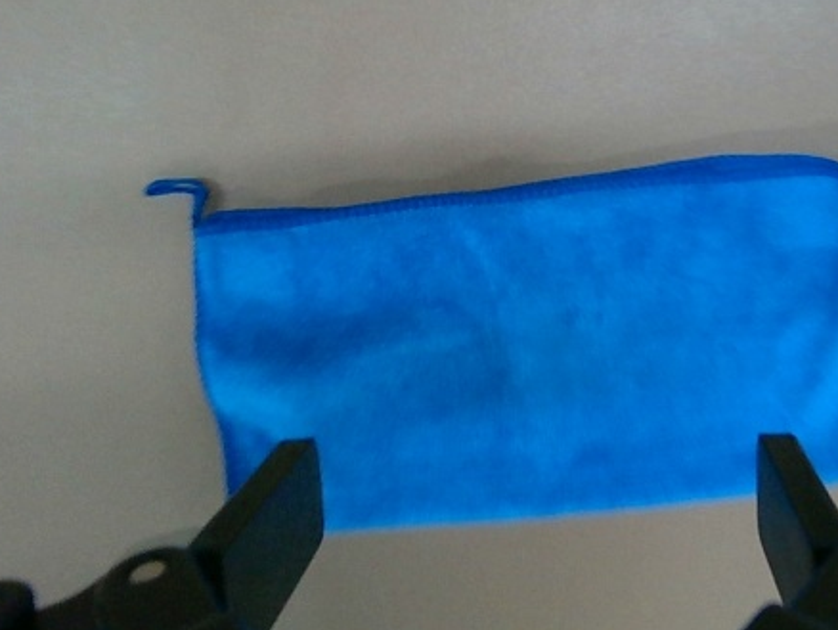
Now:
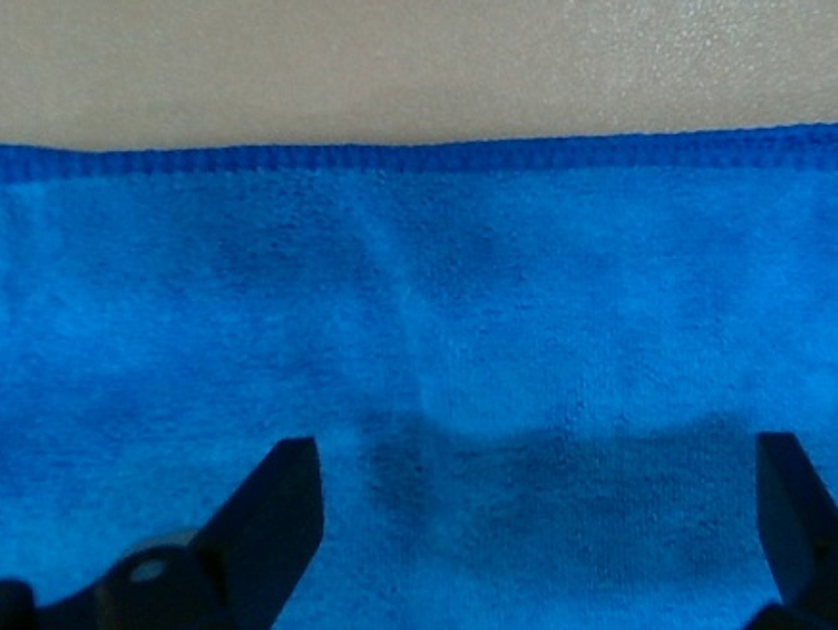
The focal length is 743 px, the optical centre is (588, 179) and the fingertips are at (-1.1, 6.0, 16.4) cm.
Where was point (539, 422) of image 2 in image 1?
[558, 319]
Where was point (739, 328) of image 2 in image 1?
[652, 265]
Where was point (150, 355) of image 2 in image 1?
[366, 303]
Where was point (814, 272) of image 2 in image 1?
[686, 234]
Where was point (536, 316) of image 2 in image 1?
[551, 268]
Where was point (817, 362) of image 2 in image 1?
[693, 278]
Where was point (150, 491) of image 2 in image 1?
[374, 367]
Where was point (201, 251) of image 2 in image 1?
[386, 251]
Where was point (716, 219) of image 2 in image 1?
[635, 212]
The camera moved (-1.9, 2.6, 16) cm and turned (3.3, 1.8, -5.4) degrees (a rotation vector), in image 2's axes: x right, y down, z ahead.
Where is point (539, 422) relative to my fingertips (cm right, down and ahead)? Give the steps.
Match in image 1: (558, 319)
Lens distortion: small
With the camera's turn undone = (558, 319) rotated by (-3.3, -1.8, 5.4) degrees = (519, 360)
Shift in y = 360 − 422 = -62 px
Pixels from centre = 360 − 179 = 181 px
Depth = (focal length × move down − pixels from centre × move ahead) / shift = (743 × 2.6 − 181 × 16) / (-62) = (1931.8 − 2896) / (-62) = -964.2 / (-62) = 15.6 cm
Right of the camera = (x − centre x) × depth / focal length = (539 − 588) × 15.6 / 743 = -1.0 cm
Down from the camera = (y − centre y) × depth / focal length = (422 − 179) × 15.6 / 743 = 5.1 cm
Offset = (right, down, depth) − fingertips = (-1.0, 5.1, 15.6) − (-1.1, 6.0, 16.4) = (0.1, -0.9, -0.8) cm
Between the fingers? yes
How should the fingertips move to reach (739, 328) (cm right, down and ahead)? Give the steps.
Match in image 1: (652, 265)
Lens distortion: small
With the camera's turn undone = (652, 265) rotated by (-3.3, -1.8, 5.4) degrees = (619, 313)
Shift in x = 619 − 739 = -120 px
Pixels from centre = 619 − 588 = 31 px
Depth = (focal length × move right − pixels from centre × move ahead) / shift = (743 × (-1.9) − 31 × 16) / (-120) = (-1411.7 − 496) / (-120) = -1907.7 / (-120) = 15.9 cm
Right of the camera = (x − centre x) × depth / focal length = (739 − 588) × 15.9 / 743 = 3.2 cm
Down from the camera = (y − centre y) × depth / focal length = (328 − 179) × 15.9 / 743 = 3.2 cm
Offset = (right, down, depth) − fingertips = (3.2, 3.2, 15.9) − (-1.1, 6.0, 16.4) = (4.3, -2.8, -0.5) cm
Between the fingers? no
